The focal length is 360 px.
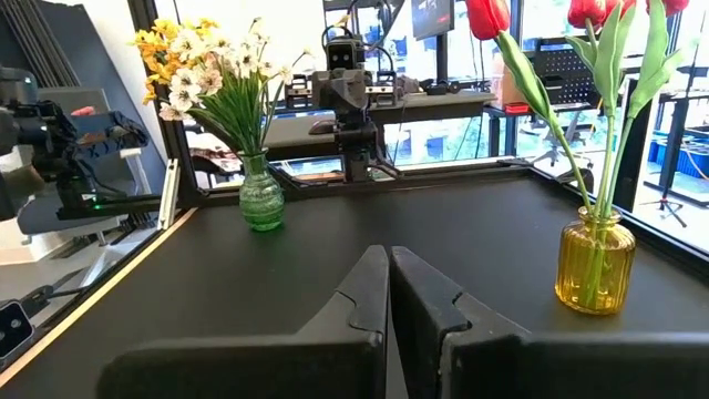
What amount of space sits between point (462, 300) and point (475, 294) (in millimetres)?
348

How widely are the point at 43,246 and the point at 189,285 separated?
301.3 cm

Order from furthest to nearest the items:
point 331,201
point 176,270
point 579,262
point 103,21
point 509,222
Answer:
point 103,21 → point 331,201 → point 509,222 → point 176,270 → point 579,262

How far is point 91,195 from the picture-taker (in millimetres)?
777

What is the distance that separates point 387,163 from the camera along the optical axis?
794 millimetres

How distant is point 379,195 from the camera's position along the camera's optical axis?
72.9cm

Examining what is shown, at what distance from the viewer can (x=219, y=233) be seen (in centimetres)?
61.7

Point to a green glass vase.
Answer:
[263, 200]

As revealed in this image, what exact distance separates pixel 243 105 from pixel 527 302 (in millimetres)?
438

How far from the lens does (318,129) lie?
1.146 m

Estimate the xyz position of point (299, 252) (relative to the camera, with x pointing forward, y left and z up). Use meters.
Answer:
(0.523, 0.089, -0.077)

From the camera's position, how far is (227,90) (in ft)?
1.572

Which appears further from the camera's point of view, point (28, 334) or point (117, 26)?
point (117, 26)

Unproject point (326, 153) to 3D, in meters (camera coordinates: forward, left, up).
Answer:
(1.107, 0.107, 0.140)

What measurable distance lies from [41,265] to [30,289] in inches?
14.92

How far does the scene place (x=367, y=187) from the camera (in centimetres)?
75.7

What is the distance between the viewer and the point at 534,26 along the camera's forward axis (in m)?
3.434

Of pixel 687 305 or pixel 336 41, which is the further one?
pixel 336 41
